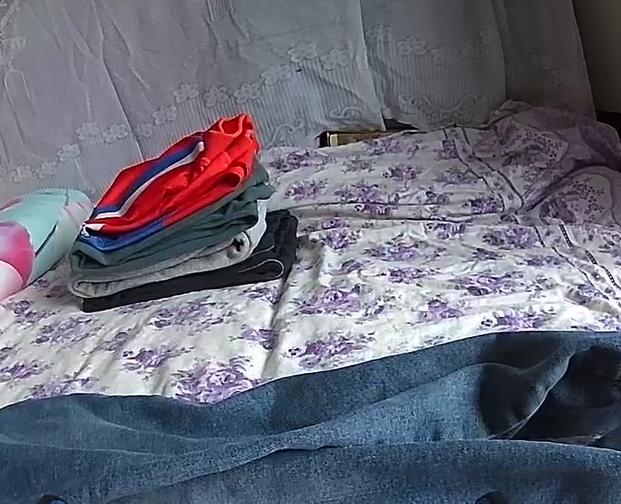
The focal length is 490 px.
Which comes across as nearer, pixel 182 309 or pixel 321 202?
pixel 182 309

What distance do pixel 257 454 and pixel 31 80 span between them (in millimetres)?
978

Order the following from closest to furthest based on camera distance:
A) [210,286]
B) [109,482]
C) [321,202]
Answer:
1. [109,482]
2. [210,286]
3. [321,202]

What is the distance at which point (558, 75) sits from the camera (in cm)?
83.9

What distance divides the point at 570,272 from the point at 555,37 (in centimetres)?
60.9

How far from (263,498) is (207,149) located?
0.441 meters

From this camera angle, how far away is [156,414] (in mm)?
279

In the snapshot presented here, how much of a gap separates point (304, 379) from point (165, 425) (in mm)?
89

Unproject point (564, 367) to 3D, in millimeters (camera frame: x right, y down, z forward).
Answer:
(125, 50, 213)

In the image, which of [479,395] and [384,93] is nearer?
[479,395]

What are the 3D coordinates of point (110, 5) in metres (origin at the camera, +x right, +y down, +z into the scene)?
(-0.374, -0.514, 0.840)

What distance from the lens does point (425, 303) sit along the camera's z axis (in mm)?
453

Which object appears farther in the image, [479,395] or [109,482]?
[479,395]

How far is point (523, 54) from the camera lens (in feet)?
2.762

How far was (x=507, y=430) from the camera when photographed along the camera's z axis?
21.9cm

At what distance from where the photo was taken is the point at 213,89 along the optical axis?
0.871m

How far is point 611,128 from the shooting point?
0.732 metres

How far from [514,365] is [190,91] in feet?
2.654

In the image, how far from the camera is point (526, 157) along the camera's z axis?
2.473 ft

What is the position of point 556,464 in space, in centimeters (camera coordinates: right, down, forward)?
(10.3, 8.1, 17.1)

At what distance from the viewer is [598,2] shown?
2.514 feet

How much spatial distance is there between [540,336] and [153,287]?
0.471 metres

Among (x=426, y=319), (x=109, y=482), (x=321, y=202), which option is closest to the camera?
(x=109, y=482)
